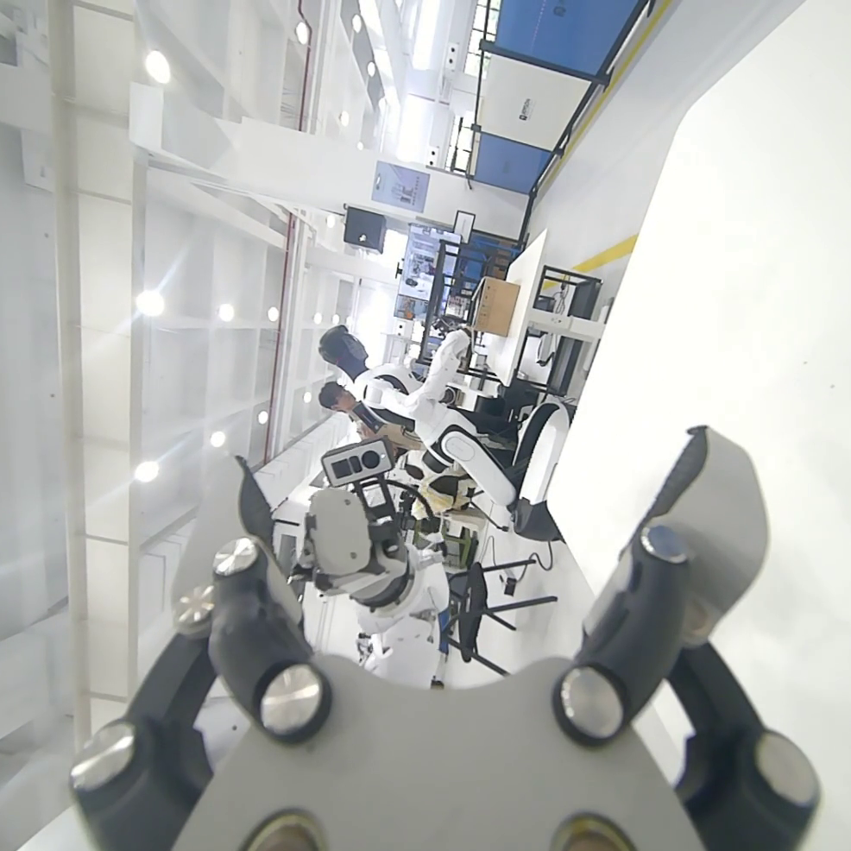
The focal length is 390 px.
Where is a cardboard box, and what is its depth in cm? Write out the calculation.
Pixel: (496, 295)
Edges: (487, 331), (500, 278)
Size in the image = sqrt((500 - 487)**2 + (331 - 278)**2) = 55 px
Actual size ~ 22.1 cm
Distance from the camera = focal length * actual size / size in the image = 390 * 22.1 / 55 = 156.7 cm
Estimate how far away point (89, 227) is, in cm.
272.4
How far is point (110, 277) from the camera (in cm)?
282.3
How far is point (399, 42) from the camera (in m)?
5.219
